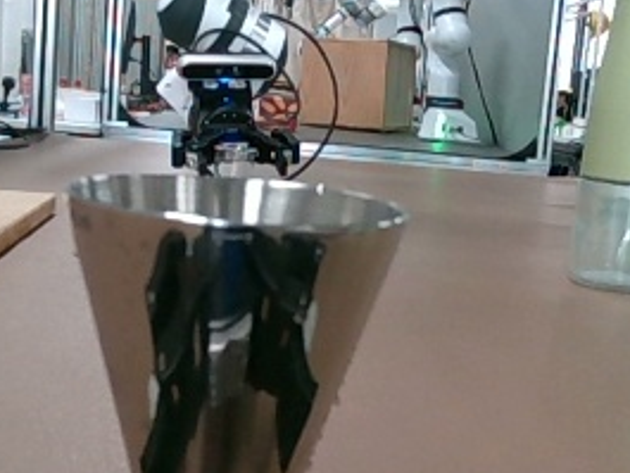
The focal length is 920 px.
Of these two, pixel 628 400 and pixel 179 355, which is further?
pixel 628 400

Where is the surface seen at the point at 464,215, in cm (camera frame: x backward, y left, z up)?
(-111.5, -18.1, 2.6)

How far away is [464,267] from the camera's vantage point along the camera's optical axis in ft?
2.469

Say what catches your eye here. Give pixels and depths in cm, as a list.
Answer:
- steel jigger (231, 371): 10.8 cm

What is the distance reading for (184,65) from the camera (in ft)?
3.627

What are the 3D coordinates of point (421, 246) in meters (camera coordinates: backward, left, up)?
(-0.849, -0.099, -0.009)

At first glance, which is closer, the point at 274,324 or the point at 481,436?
the point at 274,324

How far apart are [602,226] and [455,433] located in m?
0.390

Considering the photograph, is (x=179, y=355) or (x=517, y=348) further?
(x=517, y=348)

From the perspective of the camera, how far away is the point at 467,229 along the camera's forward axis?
99.1 cm

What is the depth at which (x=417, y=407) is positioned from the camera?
397mm

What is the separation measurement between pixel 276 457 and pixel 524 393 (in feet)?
1.092

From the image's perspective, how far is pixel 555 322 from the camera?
58.2 centimetres

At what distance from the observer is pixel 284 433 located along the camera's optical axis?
4.49 inches

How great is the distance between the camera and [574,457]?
1.164 ft

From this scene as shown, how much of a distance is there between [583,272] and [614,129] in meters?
0.113

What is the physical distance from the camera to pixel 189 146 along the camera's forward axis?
3.723 feet
